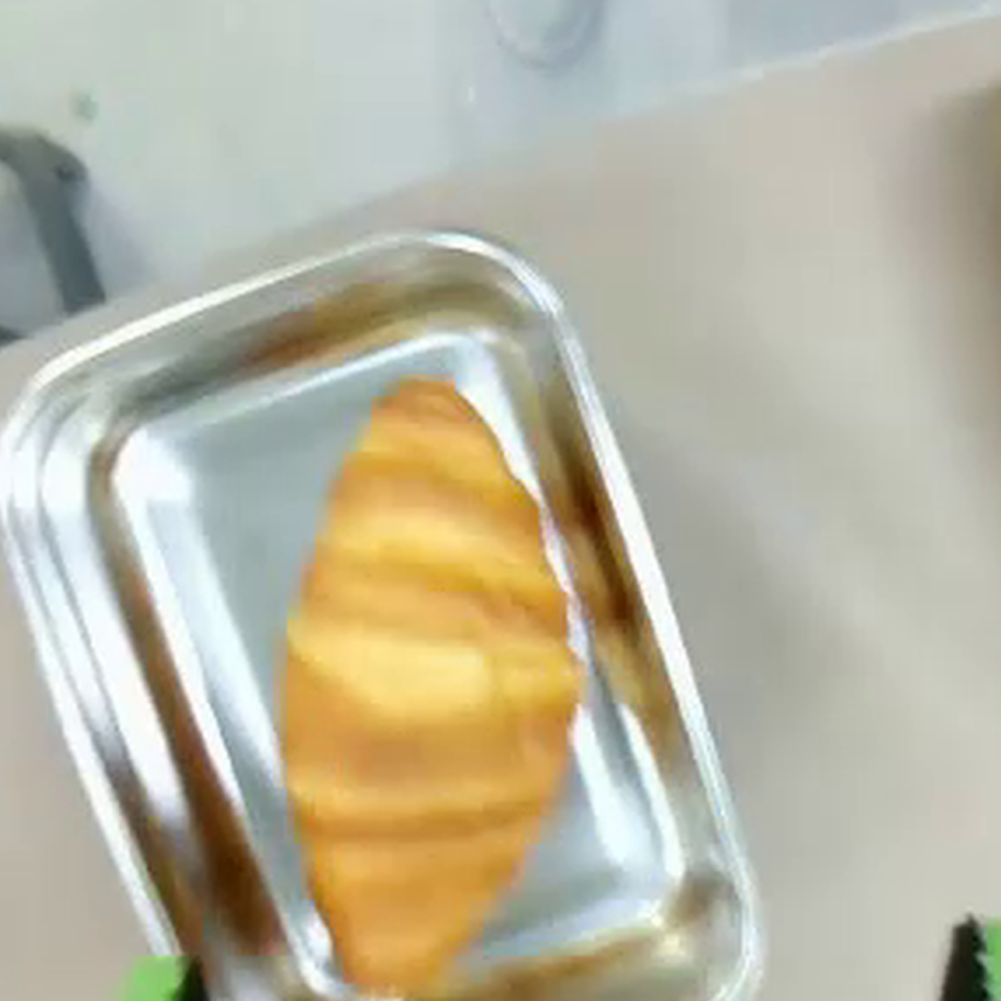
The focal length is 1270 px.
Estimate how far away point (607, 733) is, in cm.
31.7
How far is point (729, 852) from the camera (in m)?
0.265
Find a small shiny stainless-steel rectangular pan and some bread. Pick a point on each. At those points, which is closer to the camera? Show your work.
Small shiny stainless-steel rectangular pan: at (169, 460), depth ≈ 30.9 cm
Bread: at (432, 680), depth ≈ 26.8 cm
Compare the depths: 26.8 < 30.9
Closer: bread
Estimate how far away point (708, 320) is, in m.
0.302
